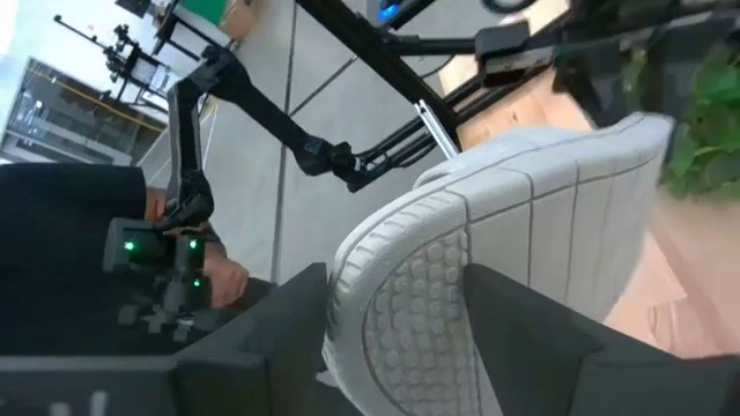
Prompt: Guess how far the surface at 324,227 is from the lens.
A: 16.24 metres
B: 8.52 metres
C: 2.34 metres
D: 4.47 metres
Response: C

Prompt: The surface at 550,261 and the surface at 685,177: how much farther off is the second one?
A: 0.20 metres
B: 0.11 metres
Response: A

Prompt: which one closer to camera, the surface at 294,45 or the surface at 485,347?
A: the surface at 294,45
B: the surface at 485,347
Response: B

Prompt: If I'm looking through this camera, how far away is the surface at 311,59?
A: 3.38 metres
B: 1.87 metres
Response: A

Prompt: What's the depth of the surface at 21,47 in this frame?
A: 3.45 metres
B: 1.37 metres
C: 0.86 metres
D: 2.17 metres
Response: A

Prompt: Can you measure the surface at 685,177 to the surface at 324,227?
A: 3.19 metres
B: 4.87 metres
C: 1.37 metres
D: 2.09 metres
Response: D

